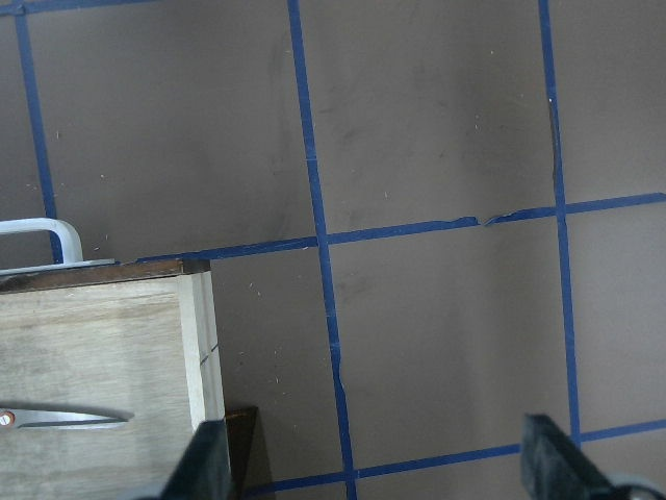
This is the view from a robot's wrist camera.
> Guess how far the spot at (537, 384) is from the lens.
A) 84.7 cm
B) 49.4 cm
B) 49.4 cm
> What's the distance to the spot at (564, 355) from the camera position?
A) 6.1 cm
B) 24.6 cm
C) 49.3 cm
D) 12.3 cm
C) 49.3 cm
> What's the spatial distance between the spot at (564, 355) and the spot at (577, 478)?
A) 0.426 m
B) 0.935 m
A) 0.426 m
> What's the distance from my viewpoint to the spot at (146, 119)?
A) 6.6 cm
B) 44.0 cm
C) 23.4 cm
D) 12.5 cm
B) 44.0 cm
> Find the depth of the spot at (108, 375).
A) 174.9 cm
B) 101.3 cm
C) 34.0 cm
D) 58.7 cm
C) 34.0 cm
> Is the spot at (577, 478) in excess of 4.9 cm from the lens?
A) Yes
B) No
A) Yes
